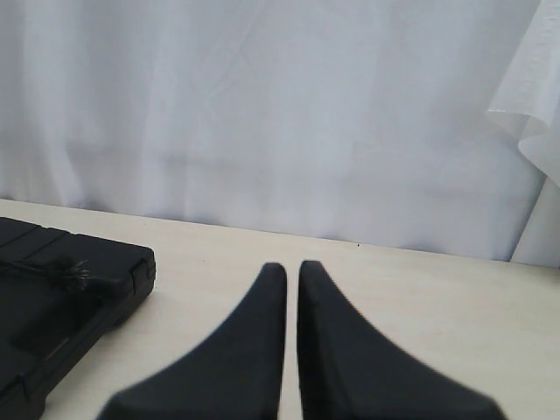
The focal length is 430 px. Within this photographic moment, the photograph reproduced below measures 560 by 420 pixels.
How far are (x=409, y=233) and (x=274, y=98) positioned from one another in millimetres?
318

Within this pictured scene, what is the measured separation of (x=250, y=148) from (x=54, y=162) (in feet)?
1.076

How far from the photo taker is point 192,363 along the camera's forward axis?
0.220ft

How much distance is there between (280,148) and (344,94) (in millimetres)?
129

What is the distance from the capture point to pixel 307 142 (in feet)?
2.232

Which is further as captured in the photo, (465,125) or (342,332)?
(465,125)

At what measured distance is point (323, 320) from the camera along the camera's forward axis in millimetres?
83

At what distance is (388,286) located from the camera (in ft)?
2.026

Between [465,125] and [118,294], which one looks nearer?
[118,294]

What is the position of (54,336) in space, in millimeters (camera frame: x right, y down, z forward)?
(-206, 132, 399)

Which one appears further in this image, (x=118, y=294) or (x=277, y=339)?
(x=118, y=294)

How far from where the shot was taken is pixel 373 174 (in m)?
0.693

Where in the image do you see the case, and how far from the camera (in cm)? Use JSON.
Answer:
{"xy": [60, 298], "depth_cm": 40.7}

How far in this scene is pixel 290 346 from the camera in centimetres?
46.7

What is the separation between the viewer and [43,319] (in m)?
0.383

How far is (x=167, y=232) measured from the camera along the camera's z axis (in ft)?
2.284

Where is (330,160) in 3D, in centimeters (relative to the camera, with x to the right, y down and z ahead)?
(8.2, -5.1, 68.9)

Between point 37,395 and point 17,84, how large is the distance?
0.520 metres
